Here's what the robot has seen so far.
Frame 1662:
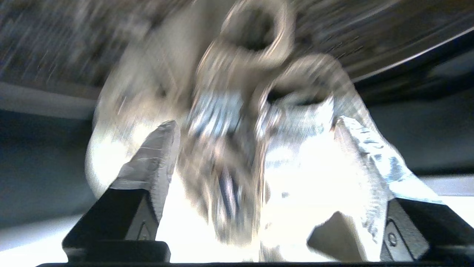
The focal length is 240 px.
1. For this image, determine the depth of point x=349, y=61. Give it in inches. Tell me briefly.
From the viewpoint of this photo, point x=349, y=61 is 10.0in away.
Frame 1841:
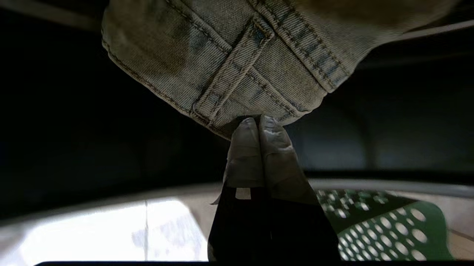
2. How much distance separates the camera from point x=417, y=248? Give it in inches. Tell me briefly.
In this image, the depth of point x=417, y=248 is roughly 16.5in.
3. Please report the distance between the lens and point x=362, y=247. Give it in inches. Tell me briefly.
Point x=362, y=247 sits 20.7in from the camera.
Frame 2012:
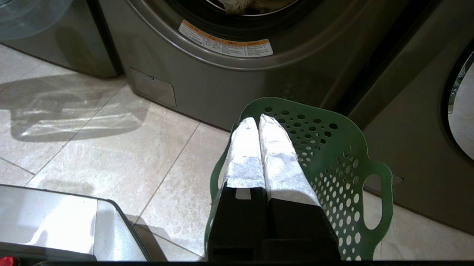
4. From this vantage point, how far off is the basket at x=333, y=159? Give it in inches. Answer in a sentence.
The distance from the camera to the basket at x=333, y=159 is 24.4in.
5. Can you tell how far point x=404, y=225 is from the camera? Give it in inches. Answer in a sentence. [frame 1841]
The distance between the camera and point x=404, y=225 comes out to 17.1in.
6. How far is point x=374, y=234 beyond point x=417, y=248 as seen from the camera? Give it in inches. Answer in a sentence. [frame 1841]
From the viewpoint, point x=374, y=234 is farther than point x=417, y=248 by approximately 3.0in.
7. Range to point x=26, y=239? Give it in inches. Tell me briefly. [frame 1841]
Looking through the camera, point x=26, y=239 is about 17.5in away.
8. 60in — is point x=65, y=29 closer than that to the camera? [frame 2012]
yes
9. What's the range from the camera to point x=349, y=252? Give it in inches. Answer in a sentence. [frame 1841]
Seen from the camera, point x=349, y=252 lies at a depth of 22.2in.
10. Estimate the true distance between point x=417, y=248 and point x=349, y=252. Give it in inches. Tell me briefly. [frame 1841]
A string stretched from point x=417, y=248 to point x=349, y=252 would measure 6.8in.
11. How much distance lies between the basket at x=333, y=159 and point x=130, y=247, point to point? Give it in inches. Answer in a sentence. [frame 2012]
The distance separating the basket at x=333, y=159 and point x=130, y=247 is roughly 19.6in.
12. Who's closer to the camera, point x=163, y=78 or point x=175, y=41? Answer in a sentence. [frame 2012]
Point x=163, y=78 and point x=175, y=41 differ in depth, and the closer of them is point x=175, y=41.
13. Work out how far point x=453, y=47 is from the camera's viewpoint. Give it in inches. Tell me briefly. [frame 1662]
The distance between the lens and point x=453, y=47 is 7.5in.
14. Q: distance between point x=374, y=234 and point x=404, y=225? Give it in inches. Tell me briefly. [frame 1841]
The distance from point x=374, y=234 to point x=404, y=225 is 3.0in.
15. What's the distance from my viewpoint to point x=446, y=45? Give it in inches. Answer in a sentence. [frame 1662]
The distance between the camera and point x=446, y=45 comes out to 7.7in.
